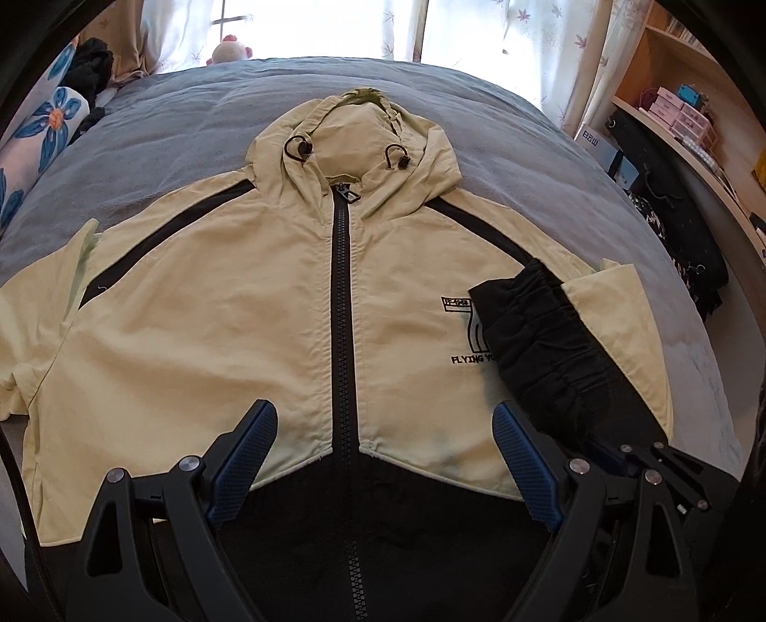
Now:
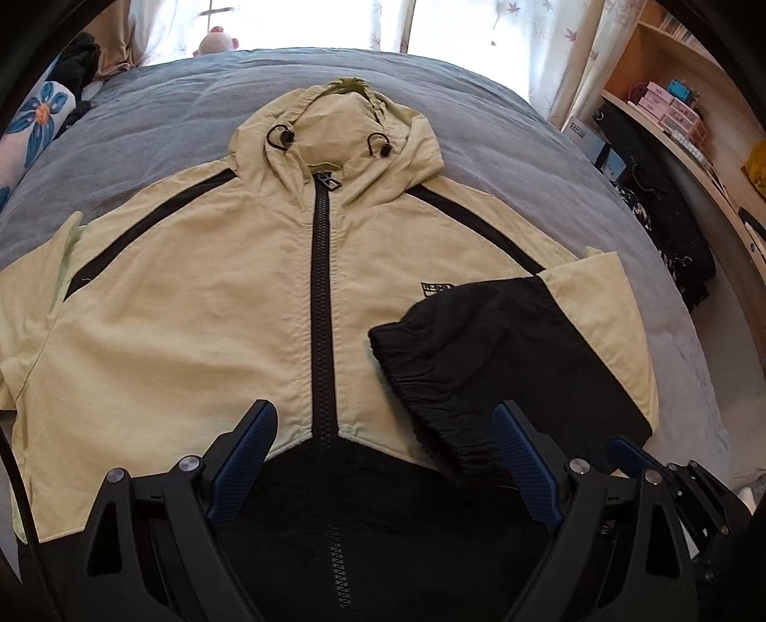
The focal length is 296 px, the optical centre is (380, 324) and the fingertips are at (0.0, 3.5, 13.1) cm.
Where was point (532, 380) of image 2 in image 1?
[553, 393]
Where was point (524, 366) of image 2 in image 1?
[546, 379]
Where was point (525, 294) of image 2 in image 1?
[545, 308]
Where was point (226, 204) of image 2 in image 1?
[244, 215]
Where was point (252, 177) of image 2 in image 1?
[270, 189]
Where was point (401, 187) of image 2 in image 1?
[420, 200]
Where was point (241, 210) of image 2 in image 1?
[259, 222]
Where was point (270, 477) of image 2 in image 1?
[288, 491]
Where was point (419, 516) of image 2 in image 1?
[437, 530]
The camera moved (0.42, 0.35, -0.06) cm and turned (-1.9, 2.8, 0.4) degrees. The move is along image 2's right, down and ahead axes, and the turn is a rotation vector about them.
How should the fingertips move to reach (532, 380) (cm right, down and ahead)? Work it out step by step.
Same point in image 1: (553, 393)
Lens distortion: too large to triangulate
Estimated depth ≈ 19.1 cm
Right of the camera ≈ 11.0 cm
Down from the camera ≈ 4.1 cm
Offset = (right, down, depth) - fingertips = (11.0, 4.1, 19.1) - (0.0, 3.5, 13.1) = (11.0, 0.6, 6.0) cm
Between the fingers? no
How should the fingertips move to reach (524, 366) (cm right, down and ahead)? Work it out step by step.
Same point in image 1: (546, 379)
Lens distortion: too large to triangulate
Estimated depth ≈ 19.5 cm
Right of the camera ≈ 10.5 cm
Down from the camera ≈ 3.1 cm
Offset = (right, down, depth) - fingertips = (10.5, 3.1, 19.5) - (0.0, 3.5, 13.1) = (10.5, -0.4, 6.4) cm
Between the fingers? no
